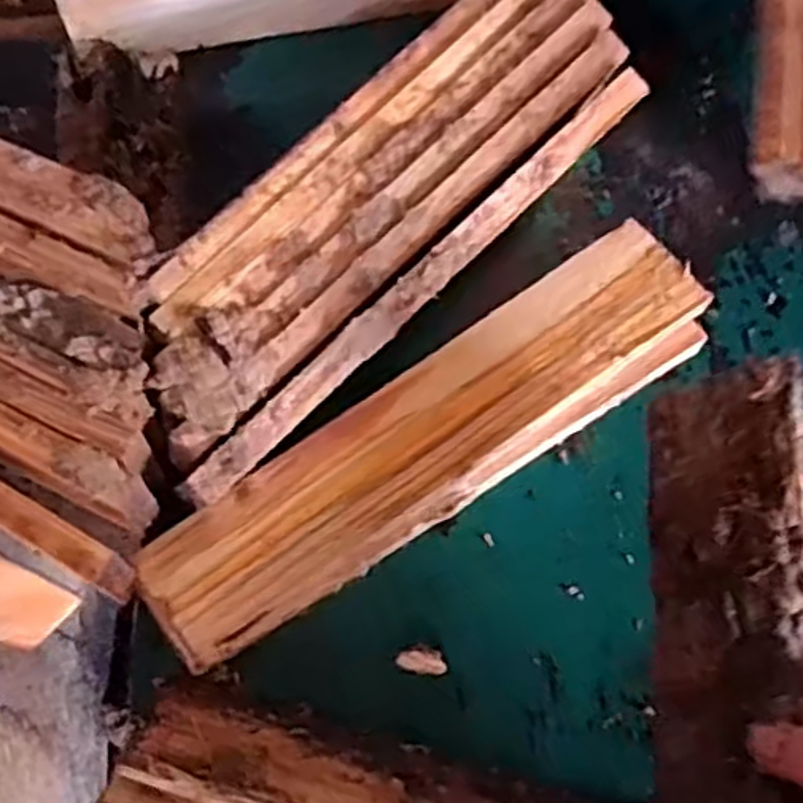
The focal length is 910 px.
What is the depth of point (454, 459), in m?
0.54
